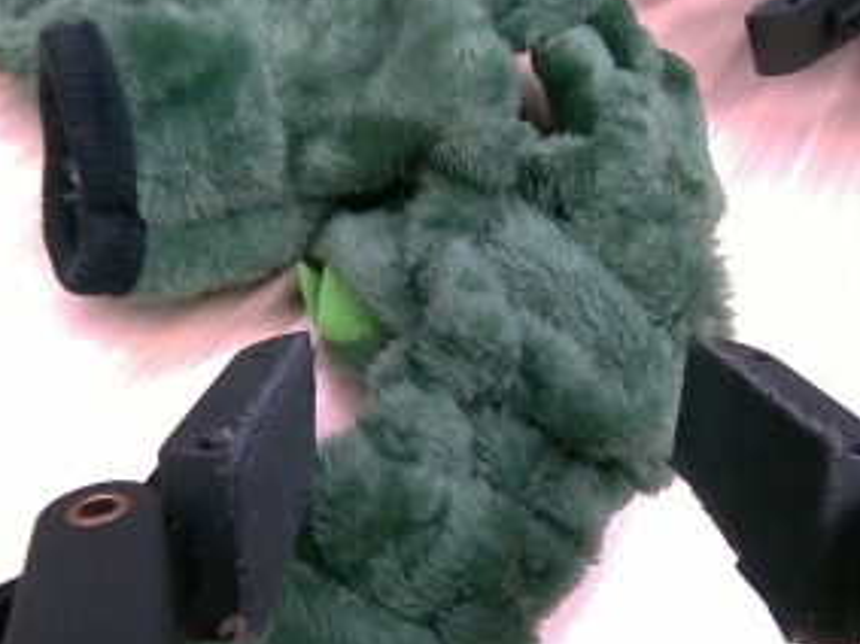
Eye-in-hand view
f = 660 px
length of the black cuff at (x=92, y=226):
54 millimeters
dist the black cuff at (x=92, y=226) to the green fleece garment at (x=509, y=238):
82 millimeters
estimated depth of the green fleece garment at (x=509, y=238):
122 millimeters
